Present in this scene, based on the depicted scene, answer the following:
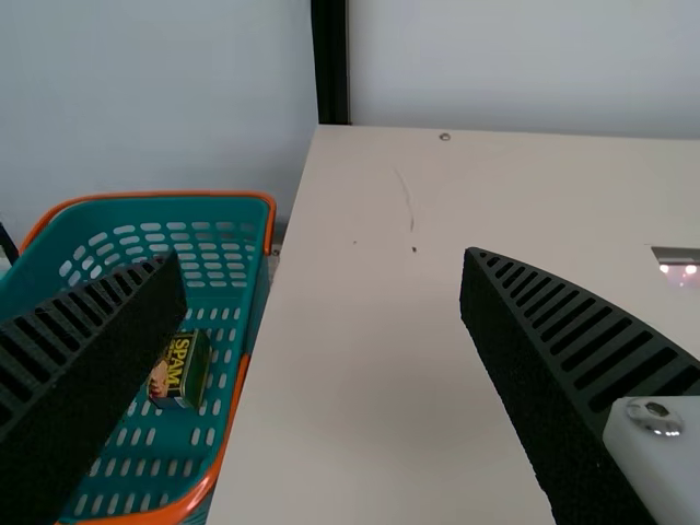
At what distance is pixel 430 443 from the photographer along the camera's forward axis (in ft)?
0.959

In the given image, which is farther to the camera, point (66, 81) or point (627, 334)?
point (66, 81)

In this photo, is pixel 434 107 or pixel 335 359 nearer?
pixel 335 359

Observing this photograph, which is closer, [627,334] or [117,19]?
[627,334]

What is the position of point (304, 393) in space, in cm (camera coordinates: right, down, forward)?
(-3.4, 10.2, 31.8)

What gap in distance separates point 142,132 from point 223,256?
239 mm

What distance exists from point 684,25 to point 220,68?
56.9 centimetres

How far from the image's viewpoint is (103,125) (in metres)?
0.652

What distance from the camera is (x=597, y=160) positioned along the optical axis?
1.692ft

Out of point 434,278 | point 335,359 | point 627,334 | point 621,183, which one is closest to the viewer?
point 627,334

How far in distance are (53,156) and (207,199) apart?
0.351 meters

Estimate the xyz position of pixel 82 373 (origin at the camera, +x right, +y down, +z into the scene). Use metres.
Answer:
(-0.053, 0.023, 0.084)

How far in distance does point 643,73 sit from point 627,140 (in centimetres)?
8.3

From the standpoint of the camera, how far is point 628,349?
0.264 feet

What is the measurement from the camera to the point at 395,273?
0.396 meters

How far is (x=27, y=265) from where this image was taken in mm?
454

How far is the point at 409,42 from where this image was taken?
52.9 centimetres

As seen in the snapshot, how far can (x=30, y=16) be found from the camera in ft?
1.781

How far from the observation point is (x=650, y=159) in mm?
516

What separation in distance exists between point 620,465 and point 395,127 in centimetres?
54.5

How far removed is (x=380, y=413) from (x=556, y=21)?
19.20 inches

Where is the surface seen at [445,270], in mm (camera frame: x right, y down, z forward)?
(89, 14, 398)

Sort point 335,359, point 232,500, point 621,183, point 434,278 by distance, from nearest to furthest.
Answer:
point 232,500
point 335,359
point 434,278
point 621,183
